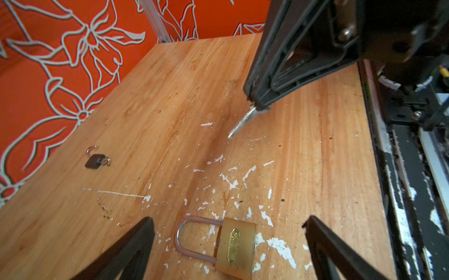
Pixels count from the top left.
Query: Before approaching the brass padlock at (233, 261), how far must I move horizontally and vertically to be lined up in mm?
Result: Right: 7 mm and down: 127 mm
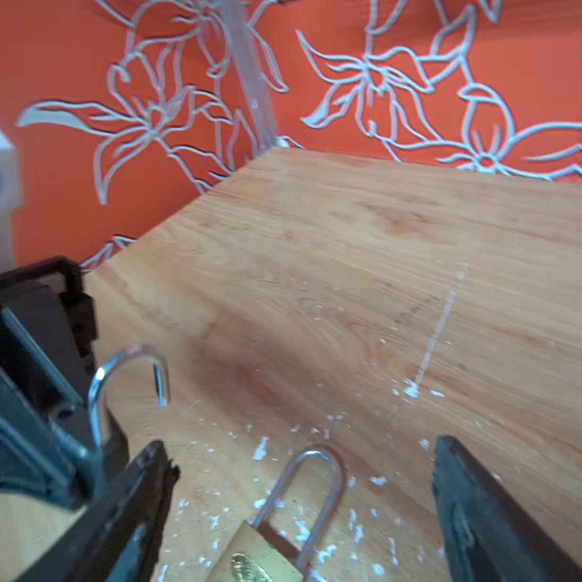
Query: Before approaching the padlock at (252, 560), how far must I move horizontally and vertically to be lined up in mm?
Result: Left: 31 mm and down: 194 mm
